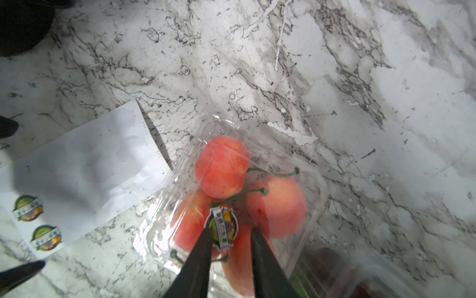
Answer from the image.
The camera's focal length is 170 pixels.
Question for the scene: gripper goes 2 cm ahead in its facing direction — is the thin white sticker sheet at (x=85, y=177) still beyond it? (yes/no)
yes
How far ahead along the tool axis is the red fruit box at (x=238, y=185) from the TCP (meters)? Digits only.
0.027
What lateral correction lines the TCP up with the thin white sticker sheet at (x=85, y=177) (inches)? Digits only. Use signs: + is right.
-4.9
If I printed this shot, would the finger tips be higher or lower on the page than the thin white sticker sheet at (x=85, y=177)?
lower
